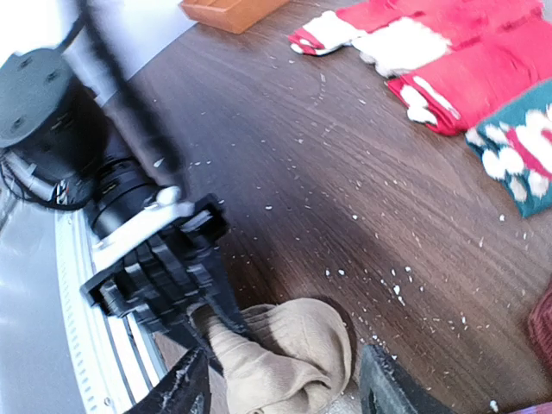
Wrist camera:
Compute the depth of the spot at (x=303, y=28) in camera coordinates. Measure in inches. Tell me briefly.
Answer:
The range from the camera to the spot at (x=303, y=28) is 13.2 inches.
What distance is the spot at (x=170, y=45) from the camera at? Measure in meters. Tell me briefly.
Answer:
From the viewpoint of this photo, the spot at (x=170, y=45) is 0.537 meters away.
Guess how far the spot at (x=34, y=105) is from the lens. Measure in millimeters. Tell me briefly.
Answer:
Looking through the camera, the spot at (x=34, y=105) is about 97 millimeters away.
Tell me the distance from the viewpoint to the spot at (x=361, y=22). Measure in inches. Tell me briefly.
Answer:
The spot at (x=361, y=22) lies at roughly 11.7 inches from the camera.
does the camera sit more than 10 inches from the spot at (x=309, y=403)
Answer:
Nope.
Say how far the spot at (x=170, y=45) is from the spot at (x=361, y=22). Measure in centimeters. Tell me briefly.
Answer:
The distance of the spot at (x=170, y=45) from the spot at (x=361, y=22) is about 43.0 centimeters.
